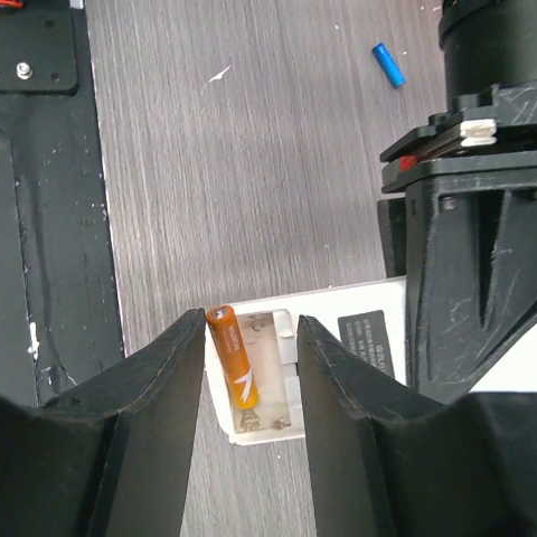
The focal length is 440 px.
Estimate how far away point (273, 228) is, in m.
0.363
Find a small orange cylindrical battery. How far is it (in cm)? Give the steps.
Position in the image: (219, 318)
Edges: (217, 306), (250, 408)
Size in the image = sqrt((250 - 217)^2 + (408 - 306)^2) = 107 px
Physical size: about 4.1 cm
Depth = focal length * physical size / size in the image = 440 * 4.1 / 107 = 16.9 cm
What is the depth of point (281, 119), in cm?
37.4
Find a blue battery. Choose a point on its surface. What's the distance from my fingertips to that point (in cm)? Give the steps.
Where the fingertips would meet: pixel (249, 321), depth: about 14.9 cm
Blue battery: pixel (382, 53), depth: about 40.0 cm
Ahead = object depth - fingertip depth = 40.0 - 14.9 = 25.1 cm
Right of the fingertips: about 11.7 cm
Down from the fingertips: about -21.5 cm
Straight-line distance = sqrt(ahead^2 + right^2 + down^2) = sqrt(25.1^2 + 11.7^2 + (-21.5)^2) = 35.1 cm
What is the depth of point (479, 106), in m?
0.121
